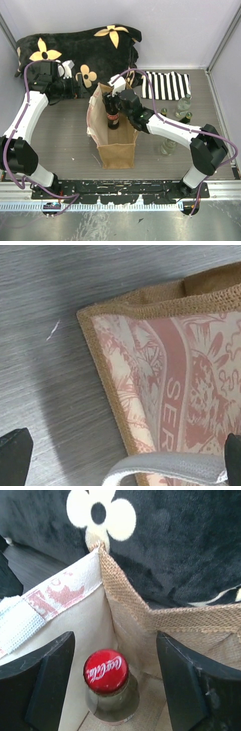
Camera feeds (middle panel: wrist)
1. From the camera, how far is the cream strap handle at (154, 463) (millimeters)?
The cream strap handle at (154, 463) sits about 183 mm away.
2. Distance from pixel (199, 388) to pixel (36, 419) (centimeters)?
Approximately 19.0 cm.
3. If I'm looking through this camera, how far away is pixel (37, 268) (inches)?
Close to 13.4 in.
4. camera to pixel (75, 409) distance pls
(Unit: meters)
I'd estimate 0.360 m.
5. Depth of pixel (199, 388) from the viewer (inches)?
About 8.4 in from the camera.
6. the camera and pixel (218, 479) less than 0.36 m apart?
yes
